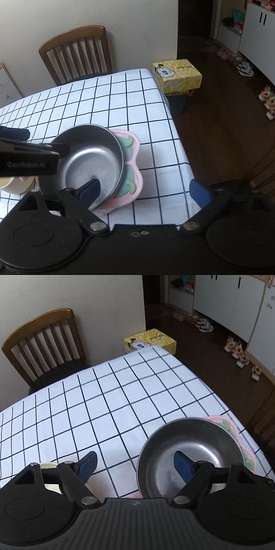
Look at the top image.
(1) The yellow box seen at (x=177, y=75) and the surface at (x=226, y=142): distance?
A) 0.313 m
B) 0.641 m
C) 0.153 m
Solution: B) 0.641 m
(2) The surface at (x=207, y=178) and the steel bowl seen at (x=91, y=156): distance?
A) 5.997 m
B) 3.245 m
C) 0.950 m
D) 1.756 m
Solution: C) 0.950 m
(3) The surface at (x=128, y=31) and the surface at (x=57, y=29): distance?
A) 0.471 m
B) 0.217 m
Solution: A) 0.471 m
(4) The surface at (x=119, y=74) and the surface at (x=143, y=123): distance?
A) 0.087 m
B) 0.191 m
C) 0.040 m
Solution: B) 0.191 m
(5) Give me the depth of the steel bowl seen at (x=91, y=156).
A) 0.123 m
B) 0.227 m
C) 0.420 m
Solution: B) 0.227 m
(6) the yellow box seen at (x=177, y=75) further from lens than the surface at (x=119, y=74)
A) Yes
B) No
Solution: A) Yes
